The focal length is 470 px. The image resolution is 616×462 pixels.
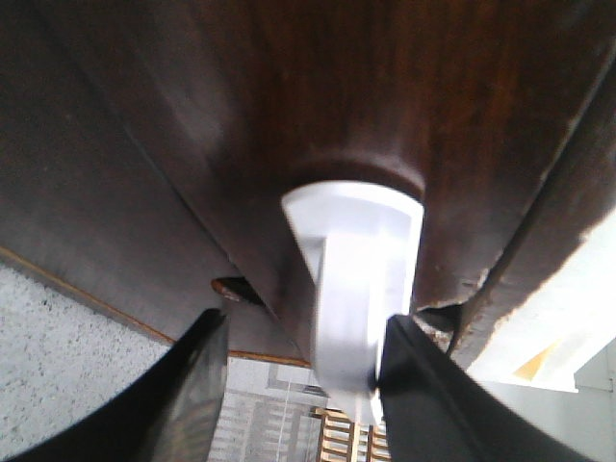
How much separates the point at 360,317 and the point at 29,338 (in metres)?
0.199

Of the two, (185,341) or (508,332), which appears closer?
(185,341)

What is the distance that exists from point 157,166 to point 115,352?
0.245m

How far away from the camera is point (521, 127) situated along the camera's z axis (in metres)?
0.080

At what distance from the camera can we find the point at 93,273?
200 mm

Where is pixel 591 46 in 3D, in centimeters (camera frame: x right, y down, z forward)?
(3.9, -2.3, 6.5)

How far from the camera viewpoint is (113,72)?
8.1cm

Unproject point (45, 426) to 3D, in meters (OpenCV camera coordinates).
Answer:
(-0.138, 0.113, 0.251)

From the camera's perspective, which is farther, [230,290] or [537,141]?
[230,290]

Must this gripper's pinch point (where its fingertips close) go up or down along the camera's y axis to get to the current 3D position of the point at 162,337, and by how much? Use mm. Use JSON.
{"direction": "down", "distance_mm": 51}

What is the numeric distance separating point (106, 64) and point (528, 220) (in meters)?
0.091

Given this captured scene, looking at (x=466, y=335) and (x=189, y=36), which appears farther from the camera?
(x=466, y=335)

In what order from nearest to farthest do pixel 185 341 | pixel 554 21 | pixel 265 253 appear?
pixel 554 21 → pixel 185 341 → pixel 265 253

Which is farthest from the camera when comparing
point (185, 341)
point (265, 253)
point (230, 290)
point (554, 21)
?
point (230, 290)

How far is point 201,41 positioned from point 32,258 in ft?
0.527

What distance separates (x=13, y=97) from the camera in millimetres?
91

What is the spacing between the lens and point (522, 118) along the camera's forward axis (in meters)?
0.078

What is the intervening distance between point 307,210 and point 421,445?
0.050 meters

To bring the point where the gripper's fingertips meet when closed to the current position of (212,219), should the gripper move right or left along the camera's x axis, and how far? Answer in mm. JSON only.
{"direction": "left", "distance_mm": 25}

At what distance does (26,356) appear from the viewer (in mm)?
233

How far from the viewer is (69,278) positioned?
0.699ft

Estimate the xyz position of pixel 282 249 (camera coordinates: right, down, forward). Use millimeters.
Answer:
(-7, 11, 136)

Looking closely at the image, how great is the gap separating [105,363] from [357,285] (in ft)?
0.819

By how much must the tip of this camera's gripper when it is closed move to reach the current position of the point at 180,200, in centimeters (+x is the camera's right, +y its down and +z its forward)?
(-3.2, -3.6, 0.4)

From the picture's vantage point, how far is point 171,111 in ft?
0.286

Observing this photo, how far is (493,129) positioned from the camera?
0.081 metres

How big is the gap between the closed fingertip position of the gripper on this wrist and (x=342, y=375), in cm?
1.1
